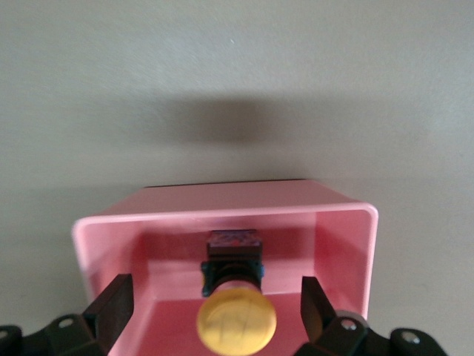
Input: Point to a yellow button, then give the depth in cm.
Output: (235, 318), 13.6cm
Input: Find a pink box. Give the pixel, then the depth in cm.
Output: (223, 204), 15.3cm
